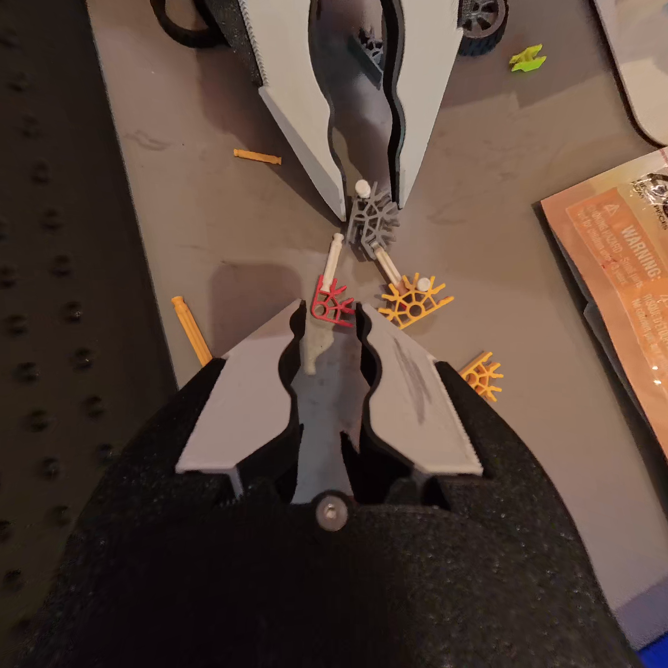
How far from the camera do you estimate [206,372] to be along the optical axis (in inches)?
3.48

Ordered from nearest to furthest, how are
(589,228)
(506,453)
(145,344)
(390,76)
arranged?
1. (506,453)
2. (390,76)
3. (145,344)
4. (589,228)

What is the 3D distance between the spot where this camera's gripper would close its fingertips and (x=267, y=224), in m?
0.059

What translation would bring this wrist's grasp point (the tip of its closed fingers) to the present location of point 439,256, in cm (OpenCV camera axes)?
(6.1, -3.0, 1.0)

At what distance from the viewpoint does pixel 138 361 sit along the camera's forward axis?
13.3 cm

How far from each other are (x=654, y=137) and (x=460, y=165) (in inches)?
4.95

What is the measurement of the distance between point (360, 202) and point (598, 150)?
162 mm

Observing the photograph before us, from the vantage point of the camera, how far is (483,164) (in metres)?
0.167

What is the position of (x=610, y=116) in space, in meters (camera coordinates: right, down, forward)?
(0.173, -0.136, 0.175)

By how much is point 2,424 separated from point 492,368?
0.771 ft

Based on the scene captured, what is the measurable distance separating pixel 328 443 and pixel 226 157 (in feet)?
0.548

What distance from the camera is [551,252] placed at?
168 millimetres

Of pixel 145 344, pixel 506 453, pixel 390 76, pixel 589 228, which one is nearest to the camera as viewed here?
pixel 506 453

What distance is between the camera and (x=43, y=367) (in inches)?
4.87

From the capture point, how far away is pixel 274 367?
91 millimetres

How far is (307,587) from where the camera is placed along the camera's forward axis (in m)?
0.043

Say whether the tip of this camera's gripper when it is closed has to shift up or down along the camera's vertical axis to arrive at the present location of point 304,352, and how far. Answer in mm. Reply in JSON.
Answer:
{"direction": "down", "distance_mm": 25}

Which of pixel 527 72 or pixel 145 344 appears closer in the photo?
pixel 145 344

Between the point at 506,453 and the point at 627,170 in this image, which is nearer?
the point at 506,453

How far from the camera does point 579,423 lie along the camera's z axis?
165 millimetres

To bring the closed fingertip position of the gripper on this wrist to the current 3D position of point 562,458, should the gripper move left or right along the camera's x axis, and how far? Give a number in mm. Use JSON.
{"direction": "right", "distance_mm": 133}

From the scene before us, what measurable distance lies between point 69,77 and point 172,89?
44 millimetres

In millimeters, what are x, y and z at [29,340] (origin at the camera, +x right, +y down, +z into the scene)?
(-134, 3, 123)

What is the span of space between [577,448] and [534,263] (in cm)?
11.2

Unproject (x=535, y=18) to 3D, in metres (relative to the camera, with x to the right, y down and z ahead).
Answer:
(0.125, -0.195, 0.173)

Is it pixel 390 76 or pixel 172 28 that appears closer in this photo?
pixel 390 76

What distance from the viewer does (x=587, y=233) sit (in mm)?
161
